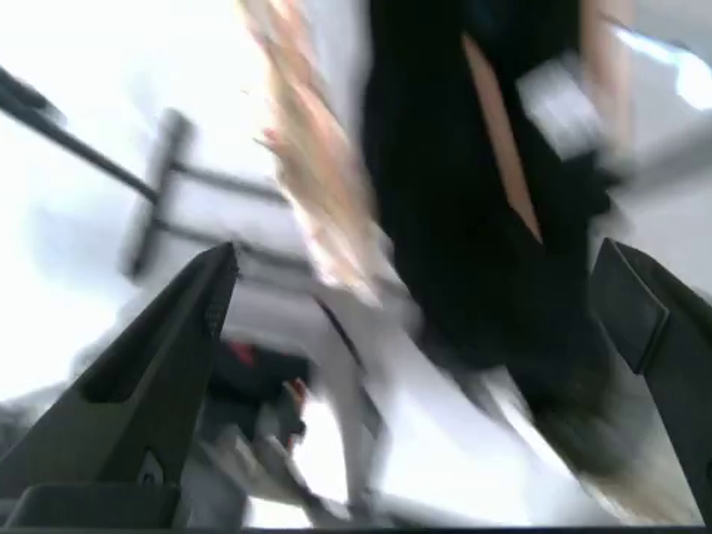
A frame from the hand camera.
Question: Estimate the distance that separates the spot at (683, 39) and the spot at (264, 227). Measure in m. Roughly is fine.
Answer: Roughly 1.18 m.

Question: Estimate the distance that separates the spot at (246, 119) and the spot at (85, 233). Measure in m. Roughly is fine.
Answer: Roughly 0.48 m.

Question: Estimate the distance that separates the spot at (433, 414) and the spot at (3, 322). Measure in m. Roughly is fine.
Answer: Roughly 1.04 m.

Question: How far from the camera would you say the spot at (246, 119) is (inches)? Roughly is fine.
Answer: Roughly 48 in.

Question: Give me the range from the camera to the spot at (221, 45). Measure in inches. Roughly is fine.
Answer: Roughly 48 in.

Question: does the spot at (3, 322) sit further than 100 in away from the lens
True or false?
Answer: False.

